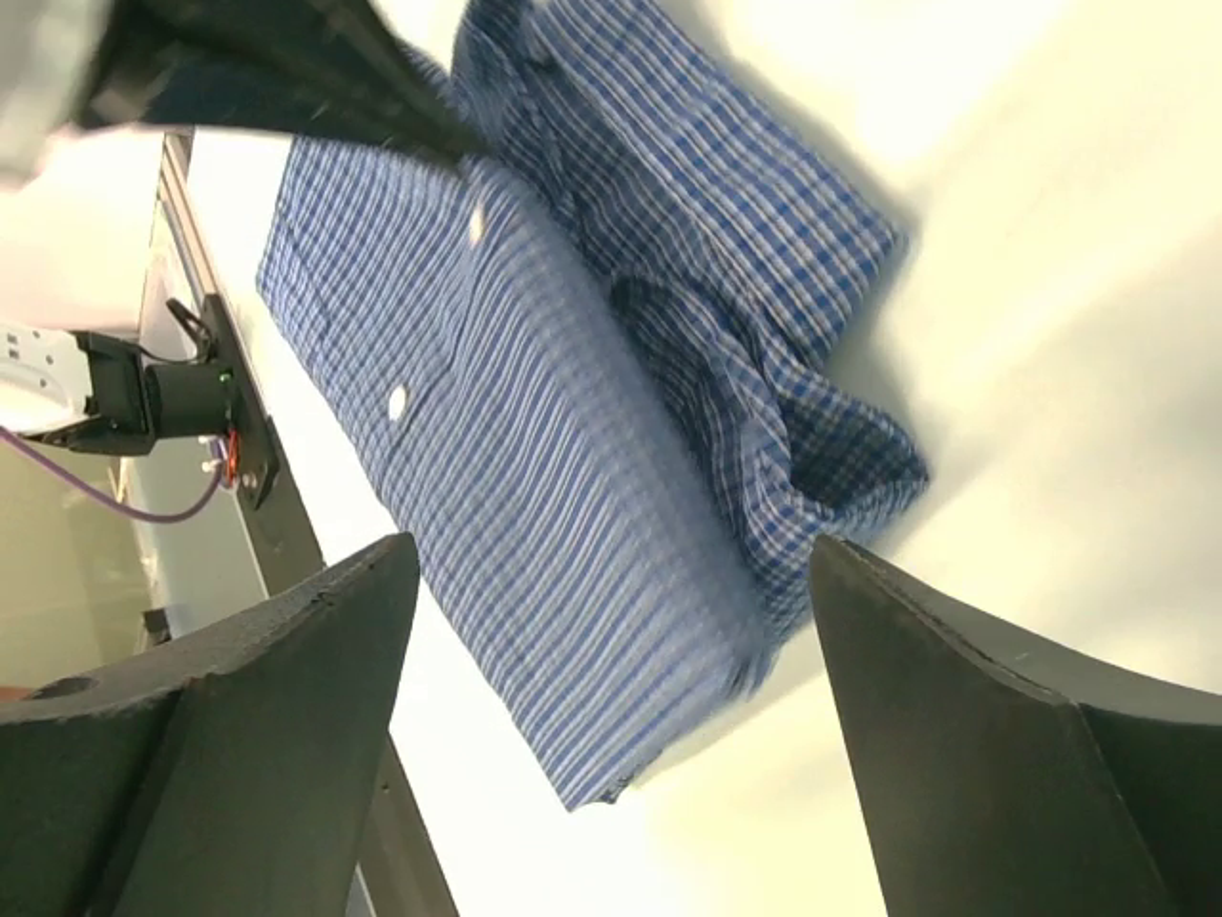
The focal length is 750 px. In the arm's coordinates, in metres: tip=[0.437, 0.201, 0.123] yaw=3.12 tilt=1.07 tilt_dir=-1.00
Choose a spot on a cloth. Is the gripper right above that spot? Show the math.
Cloth: pixel (566, 344)
Going straight down, the gripper lands at: (855, 494)
Offset right in the image ≈ -0.096 m
Offset up in the image ≈ 0.046 m
Image right, in the arm's axes = (cos(yaw), sin(yaw)) = (cos(3.12), sin(3.12)) = (-1.000, 0.022)
Image up, in the arm's axes = (-sin(yaw), cos(yaw)) = (-0.022, -1.000)
Move = offset right · image right + offset up · image up = -0.096 · (-1.000, 0.022) + 0.046 · (-0.022, -1.000) = (0.095, -0.048) m
New position = tip + move = (0.437, 0.201) + (0.095, -0.048) = (0.532, 0.153) m
Distance to move = √(0.095² + (-0.048)²) = 0.106 m
Lined up (within 0.02 m)? 0.106 ≥ 0.02, so no
